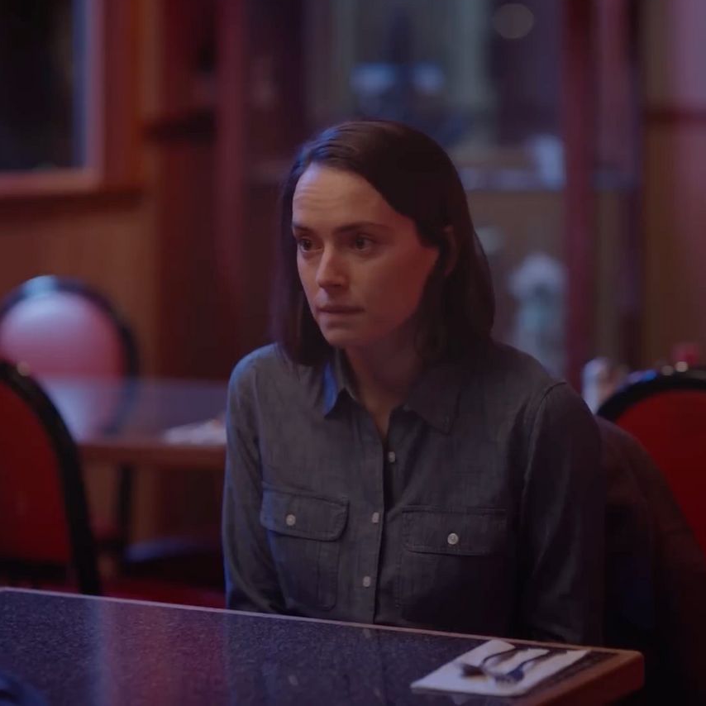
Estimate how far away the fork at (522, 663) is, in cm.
308.2
